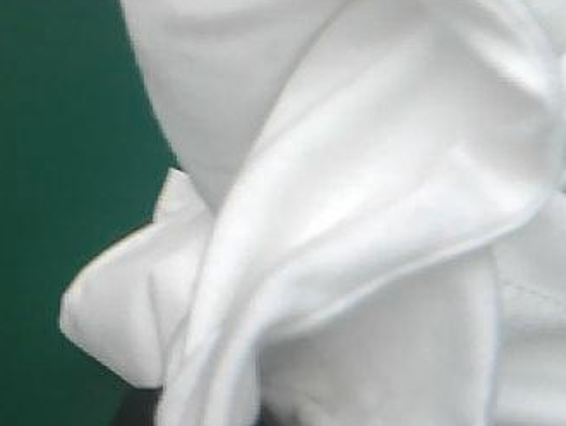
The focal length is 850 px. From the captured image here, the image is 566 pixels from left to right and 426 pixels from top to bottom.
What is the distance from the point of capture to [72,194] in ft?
1.42

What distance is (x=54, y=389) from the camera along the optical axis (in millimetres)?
391

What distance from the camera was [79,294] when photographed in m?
0.36

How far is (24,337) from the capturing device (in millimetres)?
412

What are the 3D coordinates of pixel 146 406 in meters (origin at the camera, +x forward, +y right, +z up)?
(0.109, -0.018, -0.025)

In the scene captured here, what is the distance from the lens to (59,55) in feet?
1.56

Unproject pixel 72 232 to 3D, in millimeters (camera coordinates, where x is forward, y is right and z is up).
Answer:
(422, -106, -10)

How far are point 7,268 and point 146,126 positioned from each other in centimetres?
10.7

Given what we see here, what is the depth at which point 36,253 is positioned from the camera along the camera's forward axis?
429 millimetres

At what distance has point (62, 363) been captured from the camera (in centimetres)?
39.4

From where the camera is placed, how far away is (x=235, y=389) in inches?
3.94

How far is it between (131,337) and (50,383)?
0.09 meters

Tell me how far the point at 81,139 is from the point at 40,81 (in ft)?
0.20

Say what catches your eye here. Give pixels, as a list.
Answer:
- cloth (388,198)
